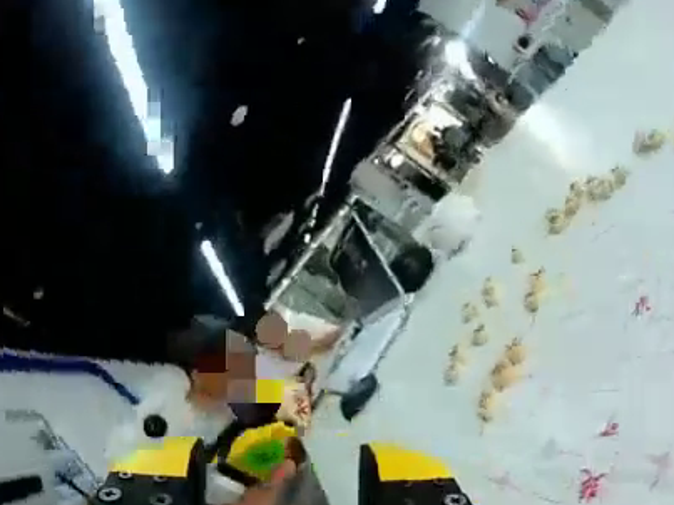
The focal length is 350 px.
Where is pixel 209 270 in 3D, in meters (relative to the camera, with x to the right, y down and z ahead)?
(-1.723, 0.230, 4.588)

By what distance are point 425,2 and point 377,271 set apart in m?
4.940

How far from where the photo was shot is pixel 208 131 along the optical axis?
3.010 metres

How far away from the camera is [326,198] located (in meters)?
6.126

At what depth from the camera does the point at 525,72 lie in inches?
128.82

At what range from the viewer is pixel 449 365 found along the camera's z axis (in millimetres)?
405

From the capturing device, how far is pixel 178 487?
6.3 centimetres

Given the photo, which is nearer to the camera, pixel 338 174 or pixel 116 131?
pixel 116 131

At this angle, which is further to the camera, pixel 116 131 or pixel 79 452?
pixel 116 131

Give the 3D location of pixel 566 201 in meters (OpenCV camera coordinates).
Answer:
(0.290, -0.068, 0.373)

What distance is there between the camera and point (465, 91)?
4.579 meters

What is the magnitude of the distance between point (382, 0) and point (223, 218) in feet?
11.286

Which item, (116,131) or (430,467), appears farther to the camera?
(116,131)

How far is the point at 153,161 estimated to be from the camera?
261.6 centimetres

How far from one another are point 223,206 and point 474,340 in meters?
4.006

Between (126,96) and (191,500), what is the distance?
8.553 feet

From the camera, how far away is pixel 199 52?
226.6 centimetres

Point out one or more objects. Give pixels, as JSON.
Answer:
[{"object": "chessboard", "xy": [648, 427]}]
